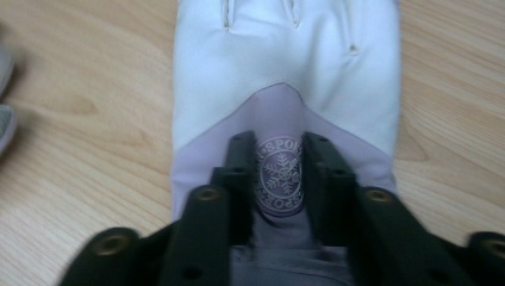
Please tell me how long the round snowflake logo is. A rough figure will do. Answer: 0.03 metres.
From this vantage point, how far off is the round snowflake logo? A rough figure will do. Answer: 0.09 metres.
